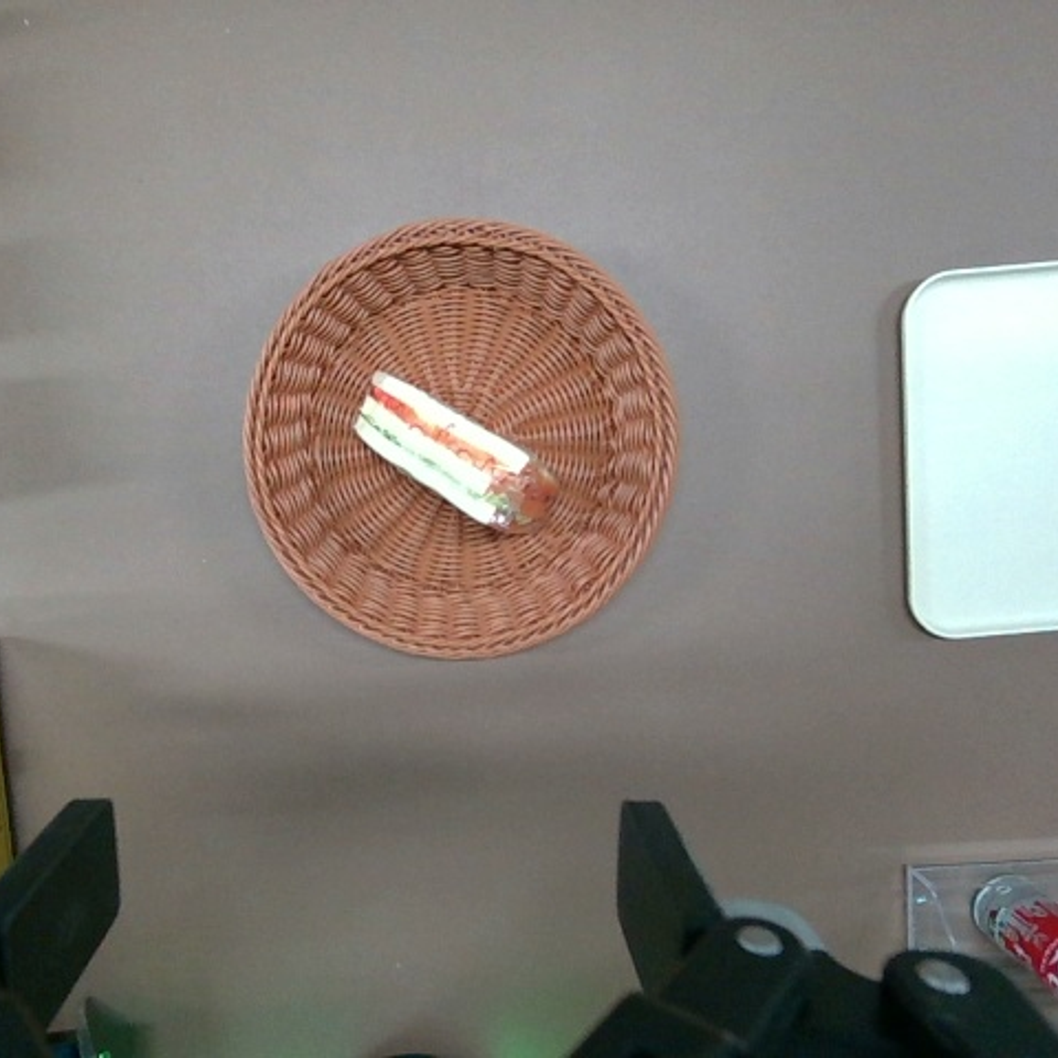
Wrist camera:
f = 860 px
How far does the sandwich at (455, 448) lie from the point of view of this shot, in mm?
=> It's roughly 534 mm from the lens.
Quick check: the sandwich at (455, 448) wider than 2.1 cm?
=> yep
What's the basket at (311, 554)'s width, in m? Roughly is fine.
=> I'd say 0.29 m.
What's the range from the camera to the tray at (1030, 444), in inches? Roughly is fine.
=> About 24 in from the camera.
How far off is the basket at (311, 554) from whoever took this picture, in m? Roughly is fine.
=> 0.60 m.
